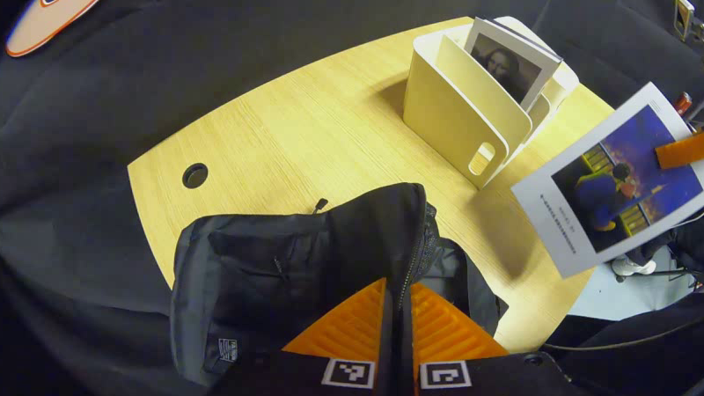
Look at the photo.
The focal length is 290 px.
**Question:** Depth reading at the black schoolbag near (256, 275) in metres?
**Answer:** From the viewpoint of this photo, the black schoolbag near (256, 275) is 0.352 meters away.

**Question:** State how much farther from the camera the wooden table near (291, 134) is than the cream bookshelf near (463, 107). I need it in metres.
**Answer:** The range offset of the wooden table near (291, 134) beyond the cream bookshelf near (463, 107) is 0.156 meters.

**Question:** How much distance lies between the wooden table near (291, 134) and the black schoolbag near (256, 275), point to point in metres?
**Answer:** As the crow flies, the wooden table near (291, 134) to the black schoolbag near (256, 275) is 0.311 meters.

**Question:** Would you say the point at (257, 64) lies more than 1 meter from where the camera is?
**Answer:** No

